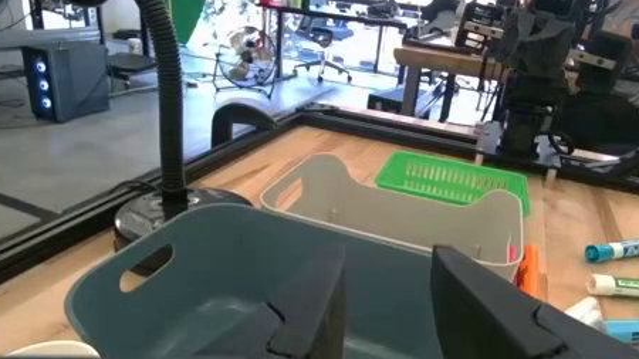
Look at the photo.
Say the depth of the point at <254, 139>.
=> Around 68.6 cm.
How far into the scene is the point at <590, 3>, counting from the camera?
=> Around 51.6 cm.
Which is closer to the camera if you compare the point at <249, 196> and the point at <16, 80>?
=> The point at <249, 196>.
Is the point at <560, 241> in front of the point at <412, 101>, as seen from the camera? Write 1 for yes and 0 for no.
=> 1
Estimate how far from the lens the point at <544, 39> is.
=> Around 47.8 cm.
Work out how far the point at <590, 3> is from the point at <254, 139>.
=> Around 46.7 cm.
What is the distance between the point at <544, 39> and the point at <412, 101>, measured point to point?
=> Around 160.8 cm.
